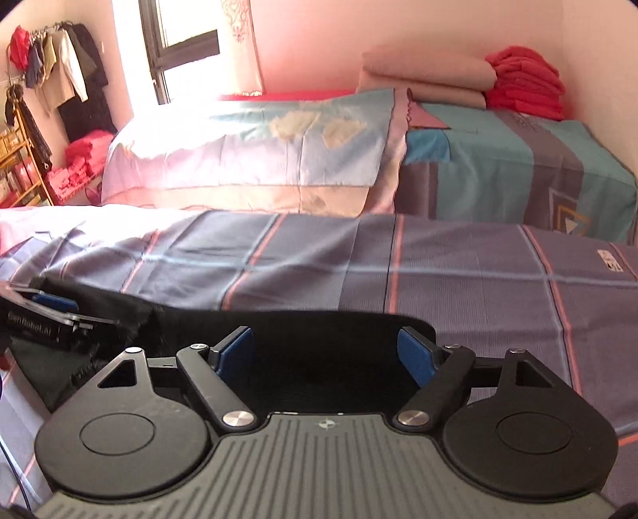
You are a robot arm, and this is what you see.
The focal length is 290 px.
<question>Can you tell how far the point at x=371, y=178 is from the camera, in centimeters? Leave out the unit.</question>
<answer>67</answer>
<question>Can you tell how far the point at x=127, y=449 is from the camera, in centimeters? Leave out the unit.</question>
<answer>4</answer>
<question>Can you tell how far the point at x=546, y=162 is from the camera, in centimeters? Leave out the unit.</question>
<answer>55</answer>
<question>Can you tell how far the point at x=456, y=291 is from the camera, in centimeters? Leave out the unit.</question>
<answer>24</answer>
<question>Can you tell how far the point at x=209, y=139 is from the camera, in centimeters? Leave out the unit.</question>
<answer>77</answer>
